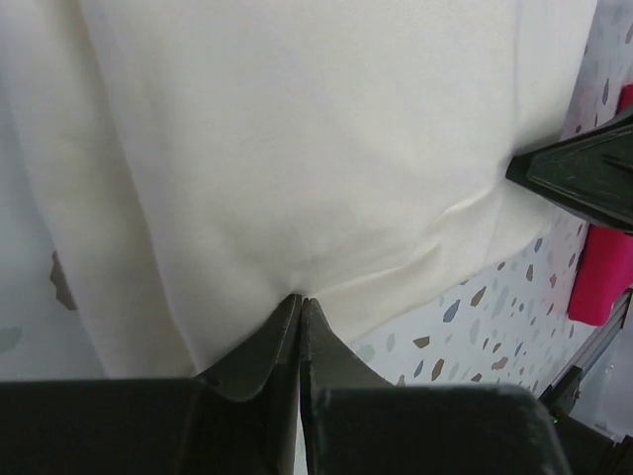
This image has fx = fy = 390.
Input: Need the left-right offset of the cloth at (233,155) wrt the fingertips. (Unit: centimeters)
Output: 2.1 left
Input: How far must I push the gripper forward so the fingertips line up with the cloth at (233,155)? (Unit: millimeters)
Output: 24
